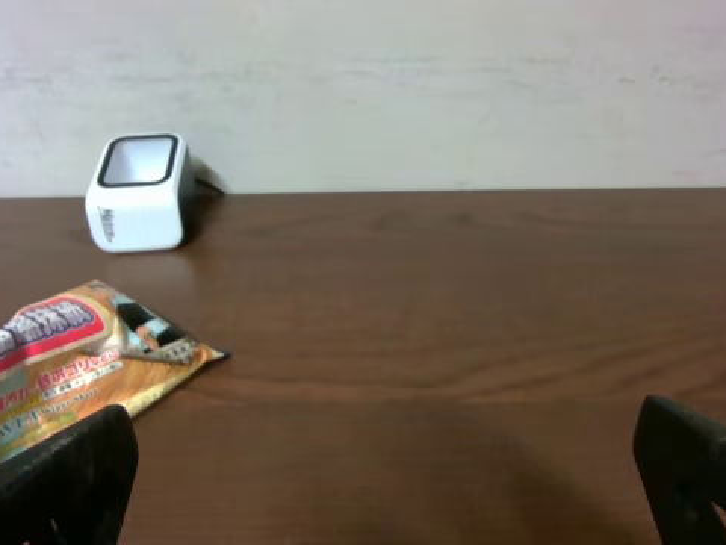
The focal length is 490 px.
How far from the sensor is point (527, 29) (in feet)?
1.677

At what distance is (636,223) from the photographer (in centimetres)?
50.7

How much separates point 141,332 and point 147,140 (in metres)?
0.282

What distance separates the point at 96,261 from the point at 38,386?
23.7 cm

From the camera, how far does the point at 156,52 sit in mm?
538

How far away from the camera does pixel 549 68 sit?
52.9 cm

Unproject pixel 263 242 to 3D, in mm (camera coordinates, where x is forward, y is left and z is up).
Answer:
(505, 100, 30)

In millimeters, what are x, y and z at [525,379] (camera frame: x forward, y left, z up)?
(326, -109, -72)

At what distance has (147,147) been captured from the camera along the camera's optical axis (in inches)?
20.51

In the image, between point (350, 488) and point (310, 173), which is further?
point (310, 173)

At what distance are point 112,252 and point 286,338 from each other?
237 millimetres

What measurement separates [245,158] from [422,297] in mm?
311

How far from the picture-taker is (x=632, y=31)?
50.7 centimetres

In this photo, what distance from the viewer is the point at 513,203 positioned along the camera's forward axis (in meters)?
0.562

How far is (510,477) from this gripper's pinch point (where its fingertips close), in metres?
0.202

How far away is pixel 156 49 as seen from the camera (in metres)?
0.537

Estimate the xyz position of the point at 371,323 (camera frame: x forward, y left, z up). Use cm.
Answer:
(38.7, -0.7, -4.0)

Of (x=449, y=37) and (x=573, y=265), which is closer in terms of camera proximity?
(x=573, y=265)

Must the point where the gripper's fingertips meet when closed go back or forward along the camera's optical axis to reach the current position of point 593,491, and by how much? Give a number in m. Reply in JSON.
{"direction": "forward", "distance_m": 0.160}

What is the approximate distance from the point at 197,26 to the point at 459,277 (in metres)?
0.384

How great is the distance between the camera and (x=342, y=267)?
18.02 inches

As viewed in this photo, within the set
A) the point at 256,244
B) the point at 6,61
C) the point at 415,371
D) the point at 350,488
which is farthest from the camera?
the point at 6,61

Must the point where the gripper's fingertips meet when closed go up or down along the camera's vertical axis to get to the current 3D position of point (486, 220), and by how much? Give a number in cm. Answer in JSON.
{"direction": "up", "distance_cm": 9.1}

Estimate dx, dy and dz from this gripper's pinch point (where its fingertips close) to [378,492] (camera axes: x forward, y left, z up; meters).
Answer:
(0.167, -0.006, -0.083)

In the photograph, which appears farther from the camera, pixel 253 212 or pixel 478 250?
pixel 253 212

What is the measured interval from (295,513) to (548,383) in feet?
0.588

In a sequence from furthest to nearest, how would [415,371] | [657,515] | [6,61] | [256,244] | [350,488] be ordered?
[6,61] > [256,244] > [415,371] > [350,488] > [657,515]
